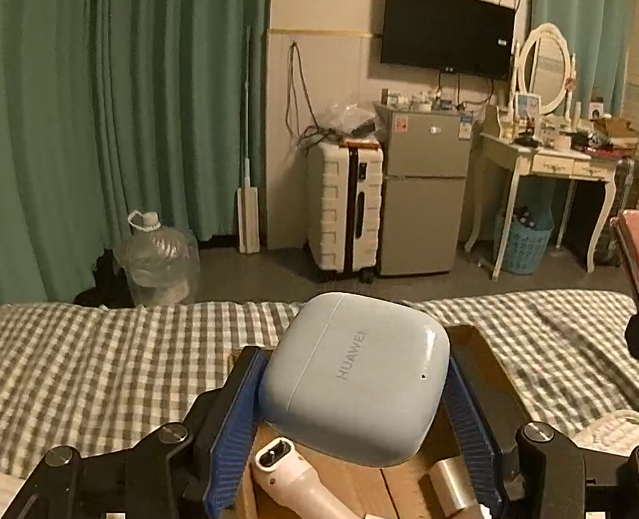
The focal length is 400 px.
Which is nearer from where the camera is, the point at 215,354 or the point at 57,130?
the point at 215,354

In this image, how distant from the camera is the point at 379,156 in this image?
5.333 feet

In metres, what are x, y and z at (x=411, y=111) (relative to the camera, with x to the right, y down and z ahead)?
(0.384, -0.626, 1.599)

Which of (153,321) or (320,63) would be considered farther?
(320,63)

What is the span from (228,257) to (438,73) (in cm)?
147.3

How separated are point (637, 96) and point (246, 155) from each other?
240.5 cm

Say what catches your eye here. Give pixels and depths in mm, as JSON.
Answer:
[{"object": "small fridge", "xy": [422, 192], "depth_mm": 1754}, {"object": "white suitcase", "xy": [343, 211], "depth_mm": 1722}, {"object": "checked bedspread", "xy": [42, 362], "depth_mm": 381}, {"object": "white cylinder", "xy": [455, 487], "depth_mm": 284}, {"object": "pale blue earbud case", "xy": [356, 379], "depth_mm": 100}, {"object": "dressing table", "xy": [546, 166], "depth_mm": 1659}]

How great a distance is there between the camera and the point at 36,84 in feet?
3.838

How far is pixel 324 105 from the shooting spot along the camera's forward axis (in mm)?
1911

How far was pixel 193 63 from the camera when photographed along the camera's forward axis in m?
1.755

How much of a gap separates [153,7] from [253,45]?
0.583 meters

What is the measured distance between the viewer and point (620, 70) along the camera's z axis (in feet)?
5.975

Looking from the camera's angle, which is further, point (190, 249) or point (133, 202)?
point (133, 202)

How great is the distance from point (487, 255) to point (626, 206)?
0.923 m

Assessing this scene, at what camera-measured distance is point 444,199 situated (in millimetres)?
1794

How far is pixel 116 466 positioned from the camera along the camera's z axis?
0.237ft

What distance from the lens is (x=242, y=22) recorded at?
5.698 ft

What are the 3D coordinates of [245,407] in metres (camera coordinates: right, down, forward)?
(-0.019, 0.038, 0.097)
